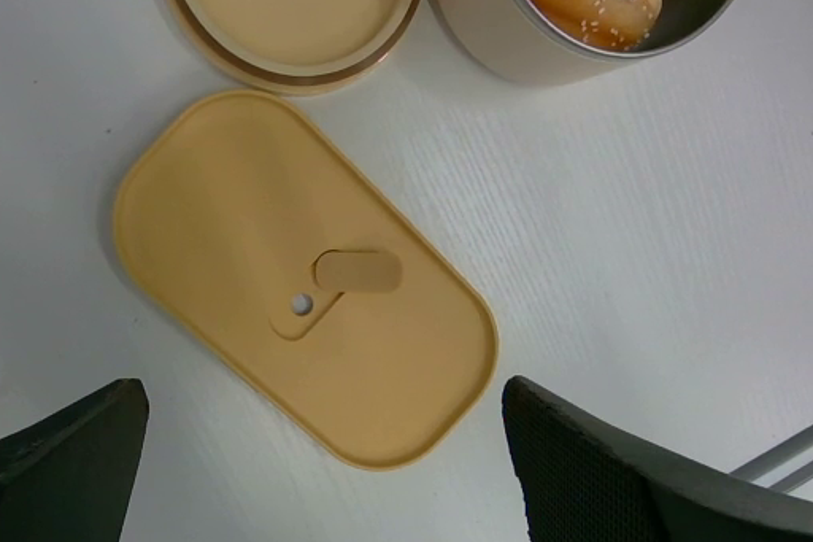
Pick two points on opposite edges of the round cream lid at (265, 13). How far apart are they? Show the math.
True size ≈ 10.1 cm
Endpoints: (178, 13), (413, 13)
Size in pixels = 413 - 178 = 235 px
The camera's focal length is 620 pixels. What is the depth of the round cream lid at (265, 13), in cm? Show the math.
Distance from the camera = focal length * true size / size in pixels = 620 * 10.1 / 235 = 26.6 cm
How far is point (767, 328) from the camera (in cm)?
33.7
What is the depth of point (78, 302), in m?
0.267
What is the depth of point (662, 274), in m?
0.320
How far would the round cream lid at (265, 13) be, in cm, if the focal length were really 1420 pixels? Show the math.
Distance from the camera = focal length * true size / size in pixels = 1420 * 10.1 / 235 = 61.0 cm
